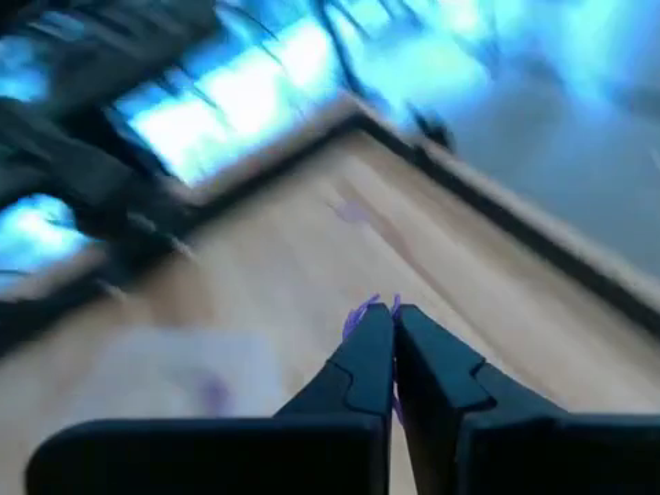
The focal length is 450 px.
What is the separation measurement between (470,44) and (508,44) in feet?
0.640

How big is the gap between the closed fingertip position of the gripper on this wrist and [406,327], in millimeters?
19

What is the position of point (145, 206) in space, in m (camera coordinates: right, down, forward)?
(-0.254, -0.056, 0.628)

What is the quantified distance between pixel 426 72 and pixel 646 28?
1044 mm

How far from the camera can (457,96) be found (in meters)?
2.163

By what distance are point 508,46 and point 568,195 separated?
1.176 meters

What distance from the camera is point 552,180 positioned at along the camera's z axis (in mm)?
1592

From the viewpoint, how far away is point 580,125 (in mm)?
1726

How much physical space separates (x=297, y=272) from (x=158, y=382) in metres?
0.186

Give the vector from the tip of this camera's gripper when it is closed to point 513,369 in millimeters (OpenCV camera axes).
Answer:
(130, 79, 241)

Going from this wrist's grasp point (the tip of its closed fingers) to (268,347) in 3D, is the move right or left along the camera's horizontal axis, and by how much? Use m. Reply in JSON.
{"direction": "left", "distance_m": 0.079}

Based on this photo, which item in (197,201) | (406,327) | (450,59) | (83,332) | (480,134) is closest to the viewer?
(406,327)

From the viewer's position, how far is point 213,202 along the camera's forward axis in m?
0.654

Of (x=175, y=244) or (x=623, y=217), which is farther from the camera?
(x=623, y=217)

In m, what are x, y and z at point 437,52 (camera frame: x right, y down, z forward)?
(0.618, -1.112, 2.509)

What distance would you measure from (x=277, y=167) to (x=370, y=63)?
2.325 meters

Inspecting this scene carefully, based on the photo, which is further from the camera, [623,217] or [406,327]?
[623,217]

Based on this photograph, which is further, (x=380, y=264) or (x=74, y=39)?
(x=74, y=39)

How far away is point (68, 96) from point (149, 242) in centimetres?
44.9

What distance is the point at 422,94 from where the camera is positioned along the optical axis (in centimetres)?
229.5

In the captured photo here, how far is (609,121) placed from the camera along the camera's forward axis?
168.3cm

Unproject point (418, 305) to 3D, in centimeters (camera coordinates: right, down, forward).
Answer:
(8.5, 5.6, 42.3)

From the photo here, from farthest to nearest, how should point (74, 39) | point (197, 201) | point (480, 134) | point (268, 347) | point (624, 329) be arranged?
1. point (480, 134)
2. point (74, 39)
3. point (197, 201)
4. point (268, 347)
5. point (624, 329)

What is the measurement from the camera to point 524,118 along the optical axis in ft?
6.141

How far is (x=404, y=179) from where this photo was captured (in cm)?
55.5

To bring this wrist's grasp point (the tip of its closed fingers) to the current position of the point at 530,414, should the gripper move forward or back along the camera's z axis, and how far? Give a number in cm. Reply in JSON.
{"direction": "back", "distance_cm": 5.2}

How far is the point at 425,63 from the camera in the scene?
2481 millimetres
